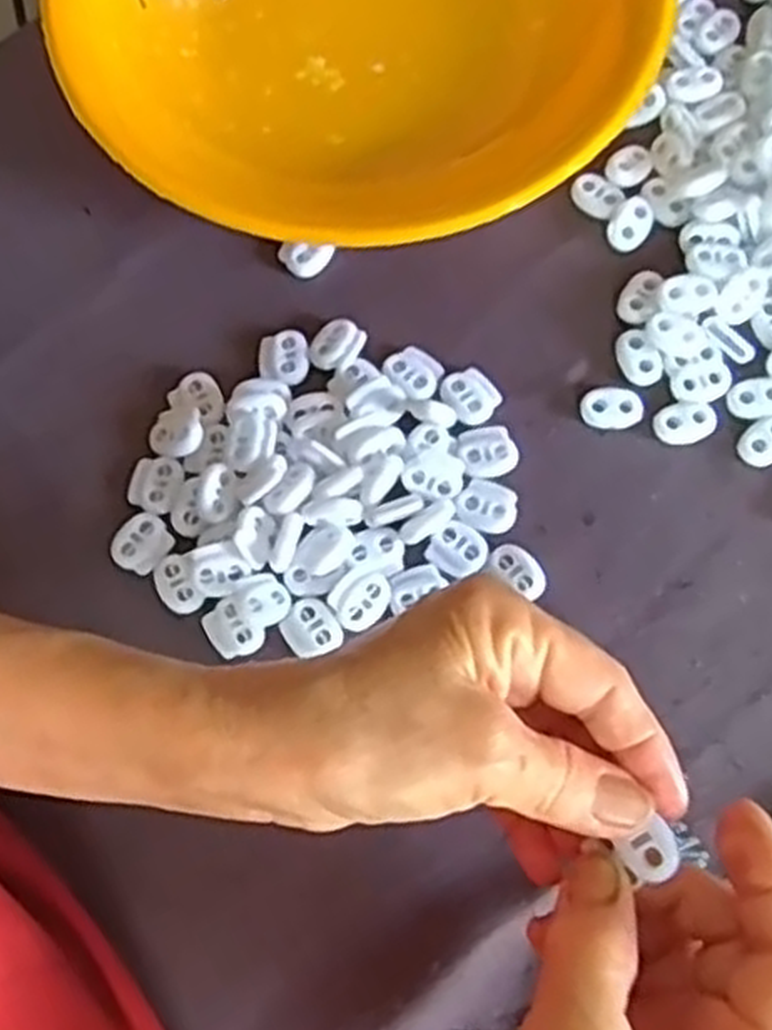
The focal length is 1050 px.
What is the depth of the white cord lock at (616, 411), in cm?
38.7
